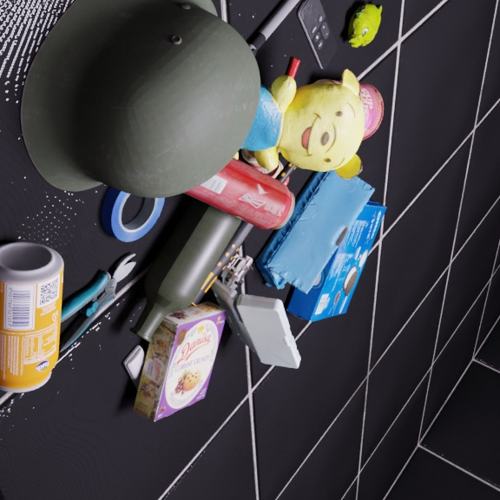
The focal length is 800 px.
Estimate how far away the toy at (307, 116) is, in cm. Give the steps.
Opposite edges: (243, 150), (358, 149)
Real size ~ 15.0 cm
Apparent size = sqrt((358 - 243)**2 + (150 - 149)**2) = 115 px
Distance from the camera = focal length * real size / apparent size = 800 * 15.0 / 115 = 104.3 cm
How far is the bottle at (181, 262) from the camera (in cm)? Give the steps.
Opposite edges: (217, 209), (140, 337)
Real size ~ 19.6 cm
Apparent size = sqrt((217 - 140)**2 + (337 - 209)**2) = 149 px
Distance from the camera = focal length * real size / apparent size = 800 * 19.6 / 149 = 105.2 cm
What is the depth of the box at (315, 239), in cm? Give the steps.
Opposite edges: (345, 179), (275, 288)
Real size ~ 21.9 cm
Apparent size = sqrt((345 - 275)**2 + (288 - 179)**2) = 130 px
Distance from the camera = focal length * real size / apparent size = 800 * 21.9 / 130 = 134.8 cm
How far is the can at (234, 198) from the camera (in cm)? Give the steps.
Opposite edges: (186, 193), (294, 205)
Real size ~ 13.7 cm
Apparent size = sqrt((294 - 186)**2 + (205 - 193)**2) = 109 px
Distance from the camera = focal length * real size / apparent size = 800 * 13.7 / 109 = 100.6 cm
